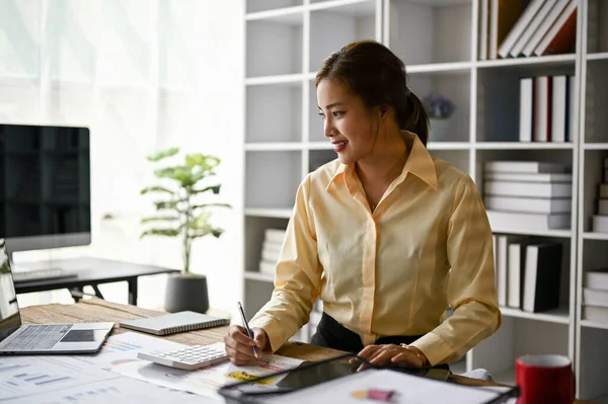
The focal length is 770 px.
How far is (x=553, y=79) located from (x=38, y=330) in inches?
89.1

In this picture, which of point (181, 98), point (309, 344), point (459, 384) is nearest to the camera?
point (459, 384)

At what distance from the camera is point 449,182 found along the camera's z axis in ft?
5.91

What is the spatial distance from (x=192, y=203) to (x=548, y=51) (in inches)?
96.4

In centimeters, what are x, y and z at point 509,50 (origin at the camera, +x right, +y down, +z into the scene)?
(84, -62, 315)

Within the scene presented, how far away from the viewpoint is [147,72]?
4414mm

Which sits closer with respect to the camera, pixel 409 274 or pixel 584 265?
pixel 409 274

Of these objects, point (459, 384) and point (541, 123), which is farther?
point (541, 123)

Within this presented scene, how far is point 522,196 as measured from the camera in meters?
3.16

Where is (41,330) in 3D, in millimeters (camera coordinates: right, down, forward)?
(-583, 285, 1707)

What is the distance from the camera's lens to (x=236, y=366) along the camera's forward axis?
1457 mm

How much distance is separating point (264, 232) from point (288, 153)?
45 cm

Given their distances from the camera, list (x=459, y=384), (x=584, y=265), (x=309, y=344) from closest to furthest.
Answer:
(x=459, y=384), (x=309, y=344), (x=584, y=265)

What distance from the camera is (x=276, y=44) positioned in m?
4.12

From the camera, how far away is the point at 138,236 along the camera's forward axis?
14.6 feet

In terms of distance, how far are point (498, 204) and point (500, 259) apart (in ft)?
0.77

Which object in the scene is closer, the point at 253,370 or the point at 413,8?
the point at 253,370

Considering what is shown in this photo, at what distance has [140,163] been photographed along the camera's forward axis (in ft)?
14.5

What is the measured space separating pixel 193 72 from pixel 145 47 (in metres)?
0.40

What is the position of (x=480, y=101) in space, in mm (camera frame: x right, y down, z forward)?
(744, -422, 3240)

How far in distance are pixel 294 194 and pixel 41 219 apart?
149 cm

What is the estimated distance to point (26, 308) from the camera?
200 centimetres

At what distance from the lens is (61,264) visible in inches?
131
